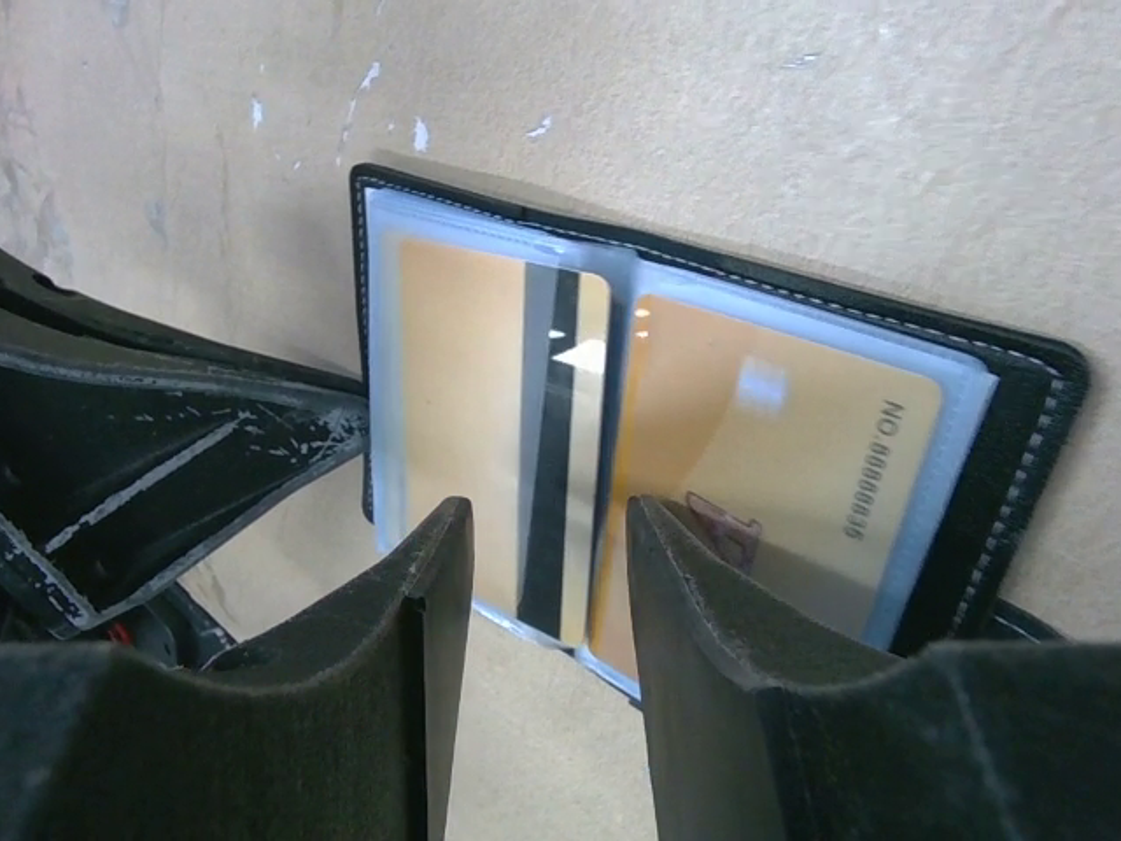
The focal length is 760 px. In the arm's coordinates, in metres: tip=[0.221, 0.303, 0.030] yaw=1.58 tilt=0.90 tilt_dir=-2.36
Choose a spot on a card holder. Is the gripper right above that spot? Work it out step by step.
Card holder: at (1036, 368)
Going straight down, the gripper lands at: (587, 493)
Gap right in the picture ≈ 0.075 m
Gap up in the picture ≈ 0.035 m
Picture right, in the arm's axes = (cos(yaw), sin(yaw)) = (cos(1.58), sin(1.58)) = (-0.009, 1.000)
Picture up, in the arm's axes = (-sin(yaw), cos(yaw)) = (-1.000, -0.009)
Move = gap right × picture right + gap up × picture up = 0.075 × (-0.009, 1.000) + 0.035 × (-1.000, -0.009) = (-0.036, 0.075) m
Target = tip + move = (0.221, 0.303) + (-0.036, 0.075) = (0.185, 0.378) m
Length of the move = √((-0.036)² + 0.075²) = 0.083 m
Lined up (within 0.02 m)? 0.083 ≥ 0.02, so no
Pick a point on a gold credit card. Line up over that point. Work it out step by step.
Gold credit card: at (776, 428)
Going straight down, the gripper lands at: (587, 493)
Gap right in the picture ≈ 0.038 m
Gap up in the picture ≈ 0.021 m
Picture right, in the arm's axes = (cos(yaw), sin(yaw)) = (cos(1.58), sin(1.58)) = (-0.009, 1.000)
Picture up, in the arm's axes = (-sin(yaw), cos(yaw)) = (-1.000, -0.009)
Move = gap right × picture right + gap up × picture up = 0.038 × (-0.009, 1.000) + 0.021 × (-1.000, -0.009) = (-0.021, 0.038) m
Target = tip + move = (0.221, 0.303) + (-0.021, 0.038) = (0.200, 0.341) m
Length of the move = √((-0.021)² + 0.038²) = 0.043 m
Already lined up (within 0.02 m)? 0.043 ≥ 0.02, so no
